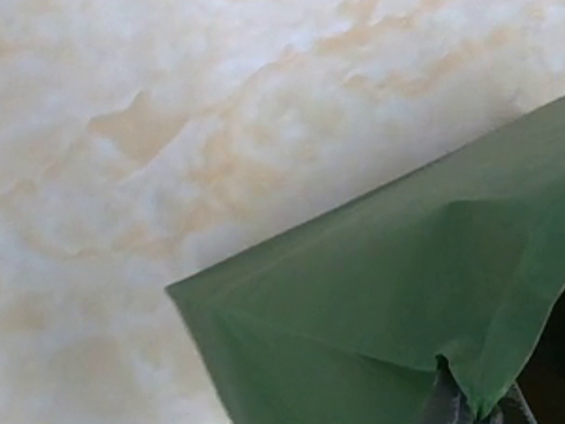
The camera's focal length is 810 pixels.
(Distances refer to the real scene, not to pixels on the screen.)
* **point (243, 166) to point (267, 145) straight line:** 0.016 m
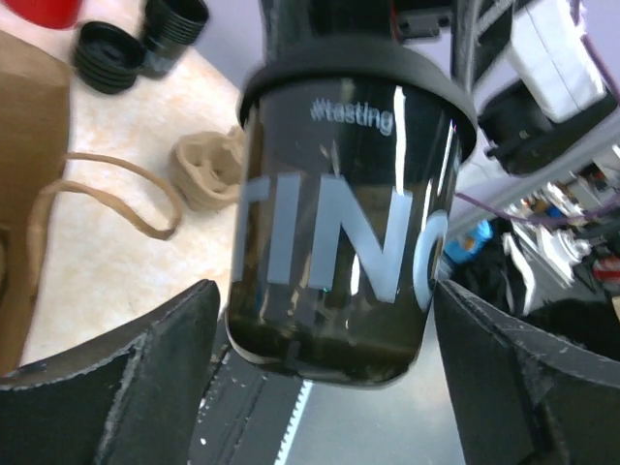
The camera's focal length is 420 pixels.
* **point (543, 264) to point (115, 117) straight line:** 1.268 m
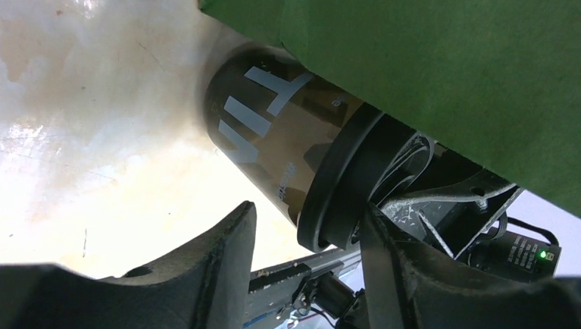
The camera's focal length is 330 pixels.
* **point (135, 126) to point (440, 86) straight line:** 0.133 m
